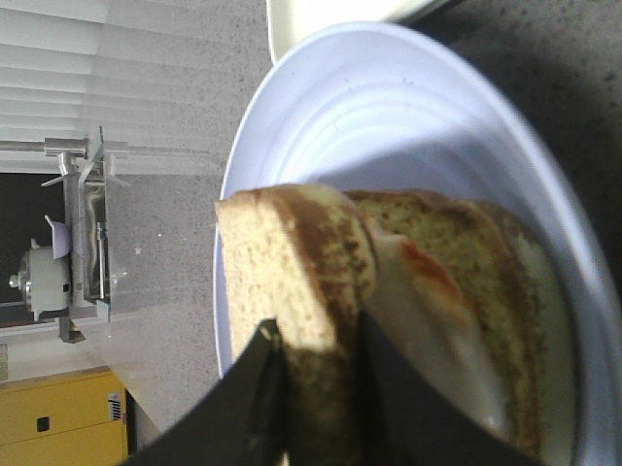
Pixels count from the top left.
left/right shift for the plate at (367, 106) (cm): 1.8 right
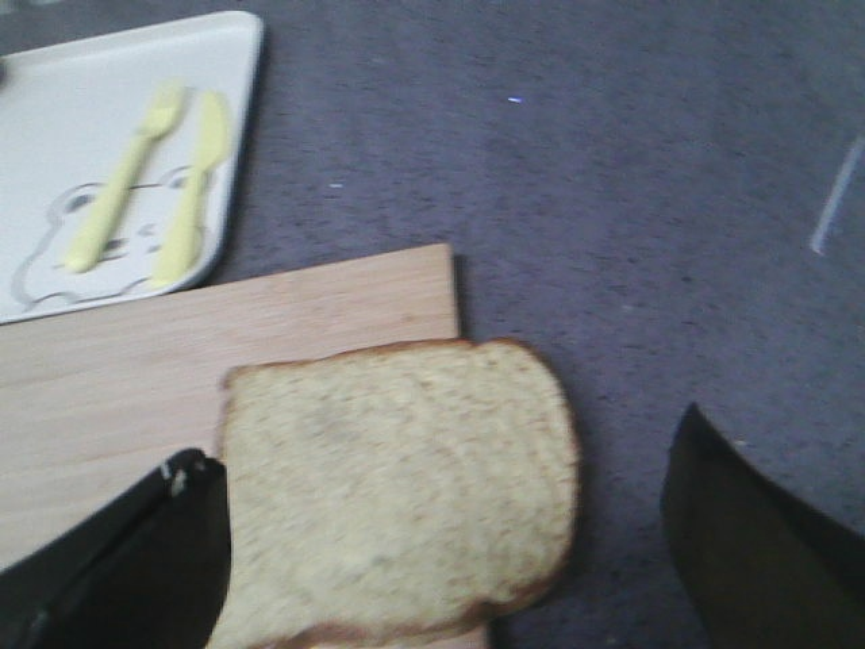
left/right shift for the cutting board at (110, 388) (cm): 15.7 left
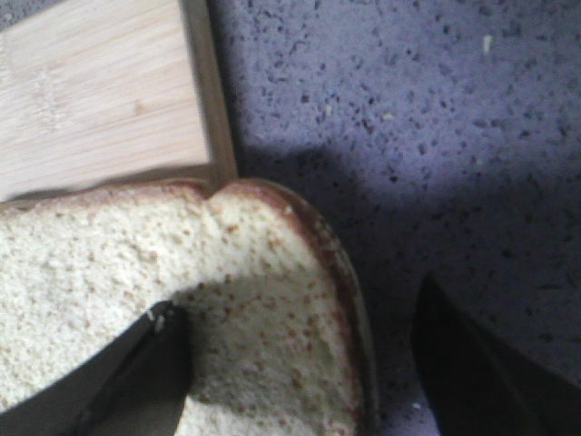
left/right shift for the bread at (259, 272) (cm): 1.0 left
